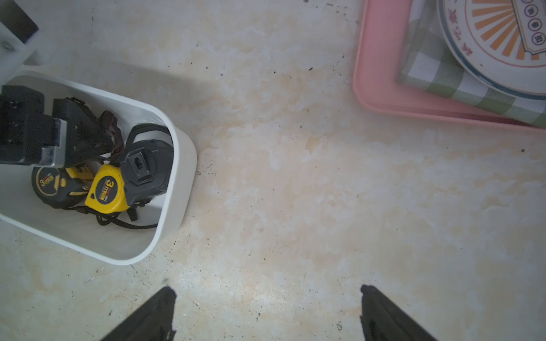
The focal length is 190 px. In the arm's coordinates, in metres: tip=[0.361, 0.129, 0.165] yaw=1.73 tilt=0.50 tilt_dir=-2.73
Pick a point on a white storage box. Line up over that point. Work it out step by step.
White storage box: at (120, 245)
Where the gripper would land: (286, 225)
Offset right in the picture ≈ -0.192 m
Offset up in the picture ≈ -0.019 m
Picture right, in the arm's axes = (cos(yaw), sin(yaw)) = (cos(1.73), sin(1.73)) = (-0.159, 0.987)
Picture up, in the arm's axes = (-sin(yaw), cos(yaw)) = (-0.987, -0.159)
Move = offset right × picture right + offset up × picture up = -0.192 × (-0.159, 0.987) + (-0.019) × (-0.987, -0.159) = (0.049, -0.186) m
New position = tip + move = (0.361, 0.129) + (0.049, -0.186) = (0.410, -0.057) m
Length of the move = √(0.049² + (-0.186)²) = 0.192 m
Lined up before the move (within 0.02 m)? 0.192 ≥ 0.02, so no
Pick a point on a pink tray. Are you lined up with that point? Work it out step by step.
Pink tray: at (385, 97)
Where the gripper would land: (286, 225)
Offset right in the picture ≈ 0.119 m
Offset up in the picture ≈ 0.147 m
Picture right, in the arm's axes = (cos(yaw), sin(yaw)) = (cos(1.73), sin(1.73)) = (-0.159, 0.987)
Picture up, in the arm's axes = (-sin(yaw), cos(yaw)) = (-0.987, -0.159)
Move = offset right × picture right + offset up × picture up = 0.119 × (-0.159, 0.987) + 0.147 × (-0.987, -0.159) = (-0.164, 0.094) m
New position = tip + move = (0.361, 0.129) + (-0.164, 0.094) = (0.197, 0.223) m
Length of the move = √((-0.164)² + 0.094²) = 0.189 m
Lined up (within 0.02 m)? 0.189 ≥ 0.02, so no
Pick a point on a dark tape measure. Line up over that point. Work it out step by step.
Dark tape measure: at (59, 186)
Where the gripper would land: (286, 225)
Offset right in the picture ≈ -0.288 m
Offset up in the picture ≈ 0.045 m
Picture right, in the arm's axes = (cos(yaw), sin(yaw)) = (cos(1.73), sin(1.73)) = (-0.159, 0.987)
Picture up, in the arm's axes = (-sin(yaw), cos(yaw)) = (-0.987, -0.159)
Move = offset right × picture right + offset up × picture up = -0.288 × (-0.159, 0.987) + 0.045 × (-0.987, -0.159) = (0.001, -0.291) m
New position = tip + move = (0.361, 0.129) + (0.001, -0.291) = (0.362, -0.162) m
Length of the move = √(0.001² + (-0.291)²) = 0.291 m
Lined up before the move (within 0.02 m)? 0.291 ≥ 0.02, so no
